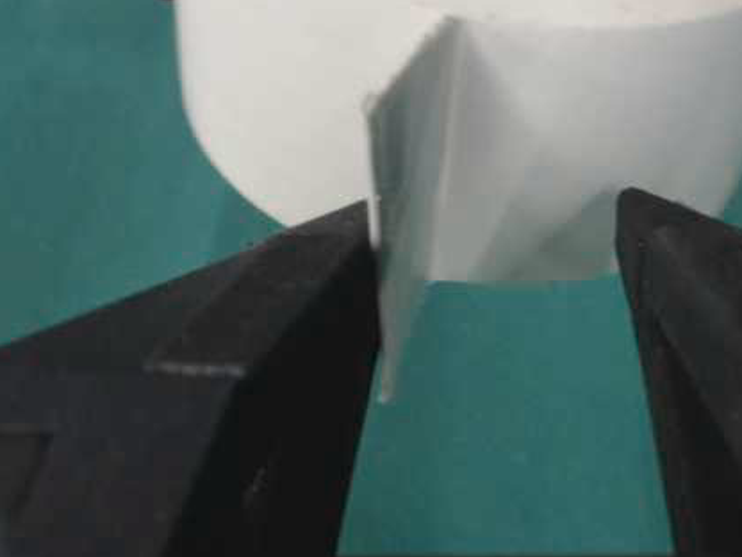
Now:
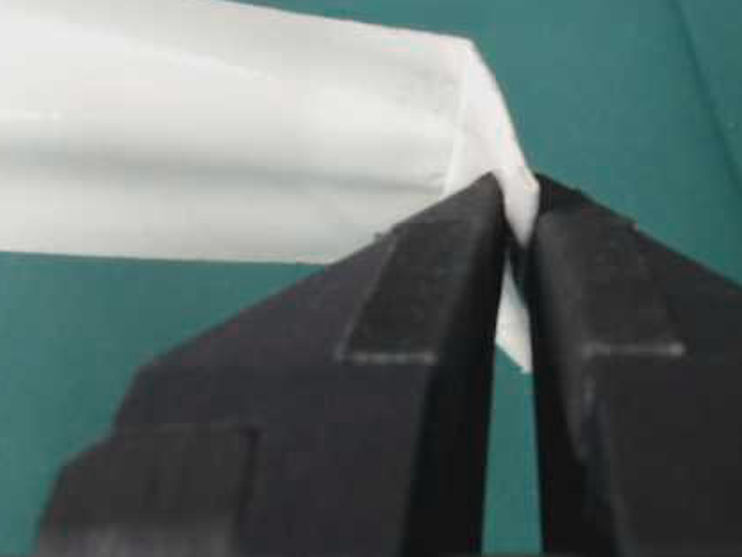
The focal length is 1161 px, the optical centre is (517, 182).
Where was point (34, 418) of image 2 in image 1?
on the gripper
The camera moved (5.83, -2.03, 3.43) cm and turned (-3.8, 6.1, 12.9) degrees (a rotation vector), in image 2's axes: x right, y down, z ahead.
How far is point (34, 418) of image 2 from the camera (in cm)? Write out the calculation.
Match in image 1: it moves with the camera, so can't triangulate
Depth by eye ≈ 8.1 cm
